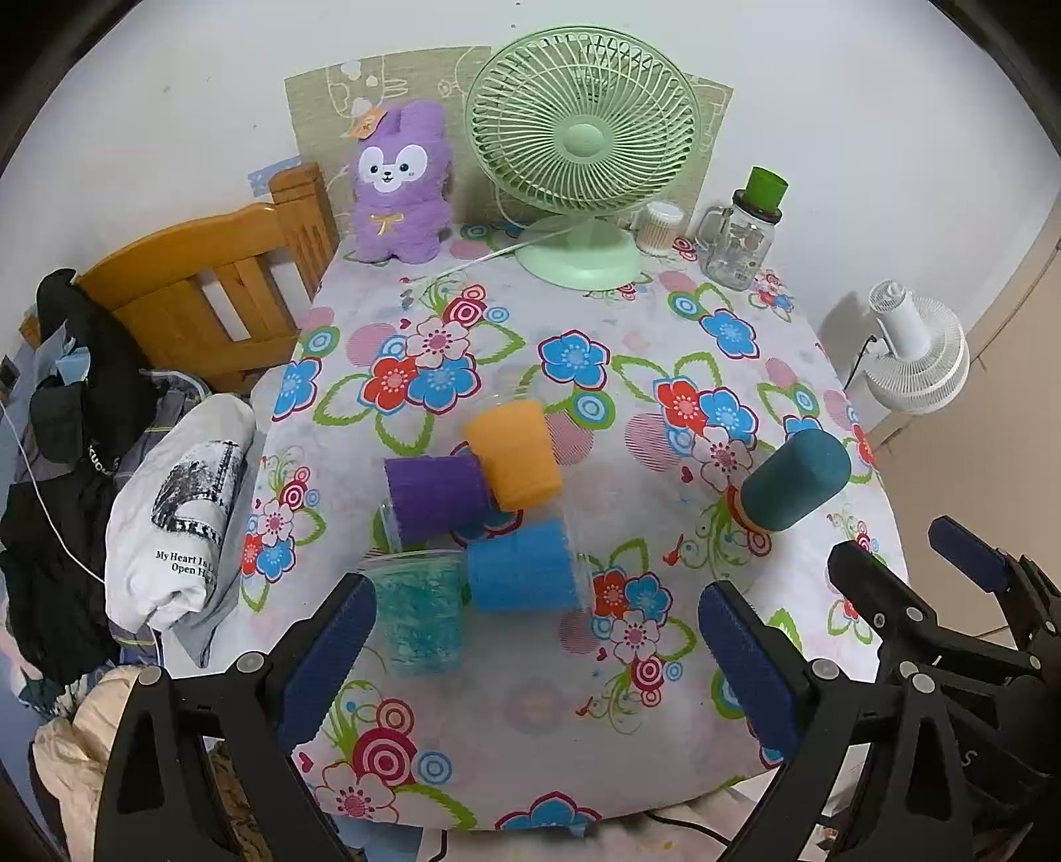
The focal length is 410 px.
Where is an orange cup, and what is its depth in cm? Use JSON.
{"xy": [514, 454], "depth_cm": 29.9}
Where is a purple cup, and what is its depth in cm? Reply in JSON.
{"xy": [435, 491], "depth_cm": 27.7}
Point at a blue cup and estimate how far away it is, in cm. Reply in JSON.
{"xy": [524, 563], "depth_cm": 25.8}
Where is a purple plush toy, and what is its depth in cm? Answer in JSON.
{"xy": [398, 185], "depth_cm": 38.9}
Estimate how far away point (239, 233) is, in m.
0.419
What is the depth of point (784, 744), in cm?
5.6
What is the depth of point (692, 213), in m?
0.534
